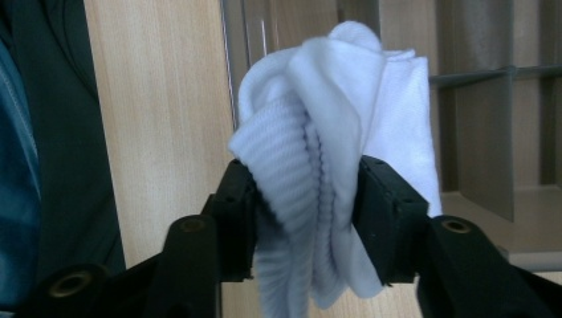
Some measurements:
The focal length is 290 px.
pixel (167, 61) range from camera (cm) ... 20
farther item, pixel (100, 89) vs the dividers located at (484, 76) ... pixel (100, 89)
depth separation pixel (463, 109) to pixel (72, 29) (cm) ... 7
